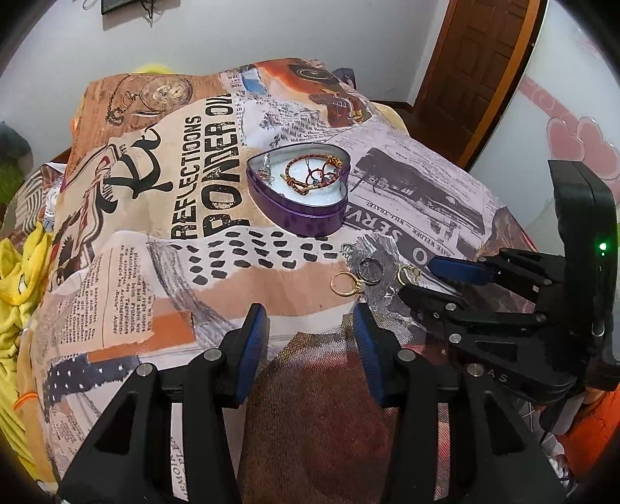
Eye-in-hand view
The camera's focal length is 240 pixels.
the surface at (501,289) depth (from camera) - 17.4 centimeters
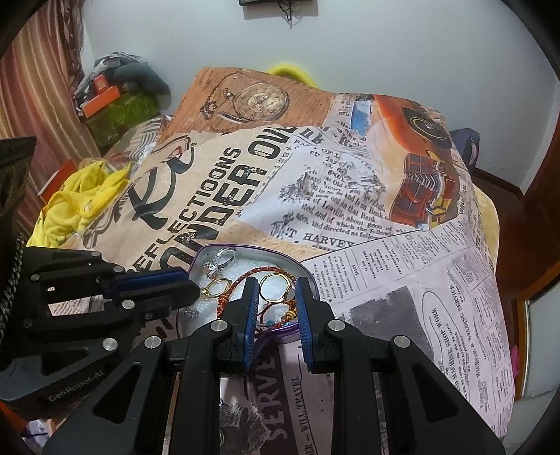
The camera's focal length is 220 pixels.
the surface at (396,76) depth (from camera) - 82.1 centimeters
